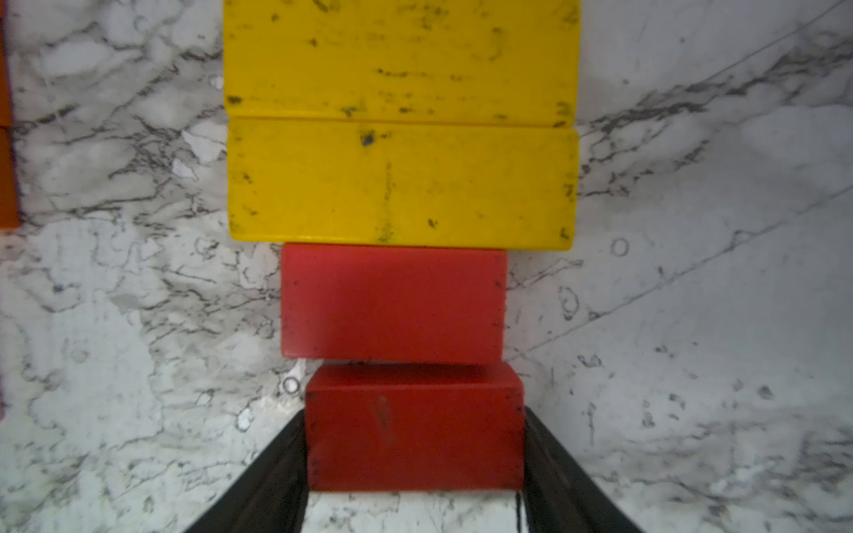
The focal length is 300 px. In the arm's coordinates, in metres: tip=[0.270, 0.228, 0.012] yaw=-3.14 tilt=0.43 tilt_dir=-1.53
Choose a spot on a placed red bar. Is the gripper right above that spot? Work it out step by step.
Placed red bar: at (404, 426)
Where the gripper would land: (418, 430)
Offset right in the picture ≈ -0.003 m
Offset up in the picture ≈ 0.011 m
Picture right, in the arm's axes = (cos(yaw), sin(yaw)) = (cos(-3.14), sin(-3.14)) = (-1.000, -0.002)
Picture up, in the arm's axes = (-sin(yaw), cos(yaw)) = (0.002, -1.000)
Move = offset right * picture right + offset up * picture up = -0.003 * (-1.000, -0.002) + 0.011 * (0.002, -1.000) = (0.003, -0.011) m
Target = tip + move = (0.270, 0.228) + (0.003, -0.011) = (0.273, 0.217) m
Length of the move = sqrt(0.003^2 + (-0.011)^2) = 0.011 m
Lined up (within 0.02 m)? 0.011 < 0.02, so yes
